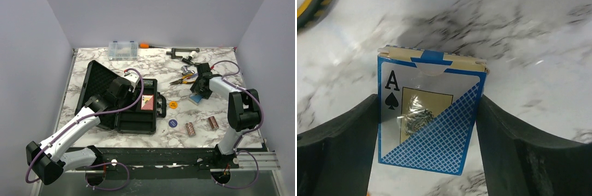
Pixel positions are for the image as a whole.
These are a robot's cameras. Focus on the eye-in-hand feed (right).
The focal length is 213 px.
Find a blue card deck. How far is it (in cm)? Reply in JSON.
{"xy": [428, 124], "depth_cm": 13.8}
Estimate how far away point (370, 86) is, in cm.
17.1
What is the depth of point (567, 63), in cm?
15.1
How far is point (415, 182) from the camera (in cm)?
20.8
